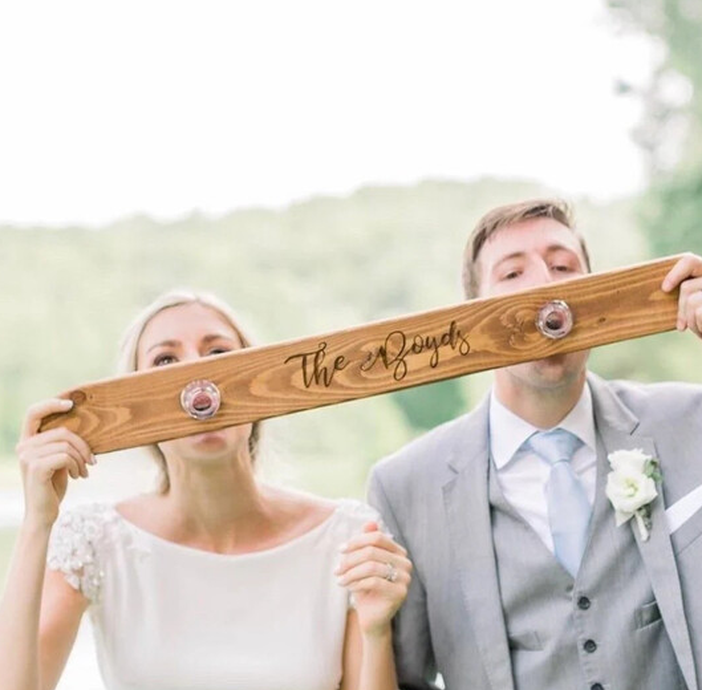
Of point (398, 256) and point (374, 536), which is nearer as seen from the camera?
point (374, 536)

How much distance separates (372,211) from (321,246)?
0.51 m

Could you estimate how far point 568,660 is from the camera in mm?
2201

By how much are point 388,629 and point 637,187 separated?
7664mm

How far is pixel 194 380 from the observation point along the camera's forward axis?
2.12 meters

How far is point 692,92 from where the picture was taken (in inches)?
347

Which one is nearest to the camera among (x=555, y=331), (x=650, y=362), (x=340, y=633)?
(x=555, y=331)

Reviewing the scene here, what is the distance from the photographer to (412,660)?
2414 millimetres

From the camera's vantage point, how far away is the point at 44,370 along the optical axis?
9636 mm

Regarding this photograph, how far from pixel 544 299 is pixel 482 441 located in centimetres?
45

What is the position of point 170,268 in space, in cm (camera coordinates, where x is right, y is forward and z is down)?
(-149, 973, -63)

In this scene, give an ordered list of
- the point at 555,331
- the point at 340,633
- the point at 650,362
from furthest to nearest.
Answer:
1. the point at 650,362
2. the point at 340,633
3. the point at 555,331

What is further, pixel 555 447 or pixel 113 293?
pixel 113 293

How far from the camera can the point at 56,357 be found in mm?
9714

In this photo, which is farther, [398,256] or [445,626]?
[398,256]

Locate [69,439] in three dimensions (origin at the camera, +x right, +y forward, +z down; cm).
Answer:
(-51, 213, 17)

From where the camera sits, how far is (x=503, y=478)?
239 centimetres

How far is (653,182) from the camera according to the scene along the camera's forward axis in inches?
362

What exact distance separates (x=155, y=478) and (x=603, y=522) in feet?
3.34

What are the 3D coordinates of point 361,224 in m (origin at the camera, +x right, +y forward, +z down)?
(0.09, 9.74, -1.00)

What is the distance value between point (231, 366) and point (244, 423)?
13 cm

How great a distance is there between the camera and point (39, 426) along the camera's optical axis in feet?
7.10

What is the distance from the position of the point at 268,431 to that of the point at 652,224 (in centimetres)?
712
